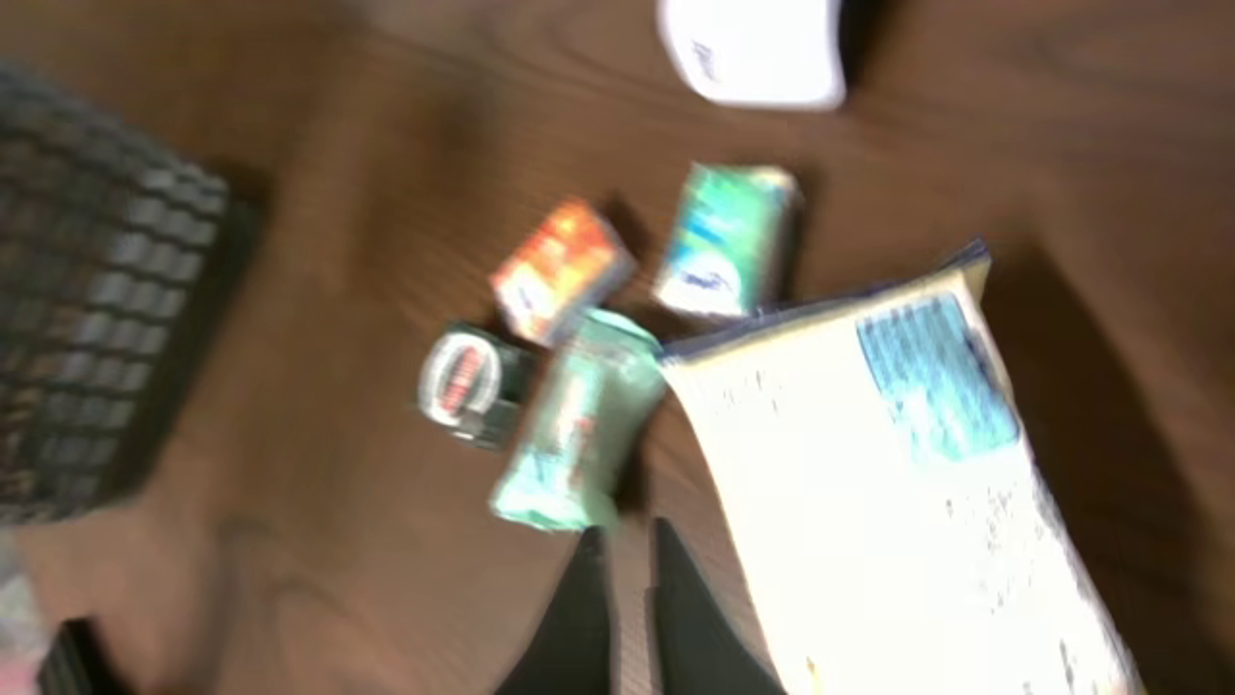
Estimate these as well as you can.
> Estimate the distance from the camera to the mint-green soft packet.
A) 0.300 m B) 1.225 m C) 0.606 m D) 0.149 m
A)
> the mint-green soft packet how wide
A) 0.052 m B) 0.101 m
A)
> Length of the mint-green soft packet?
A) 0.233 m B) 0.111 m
B)
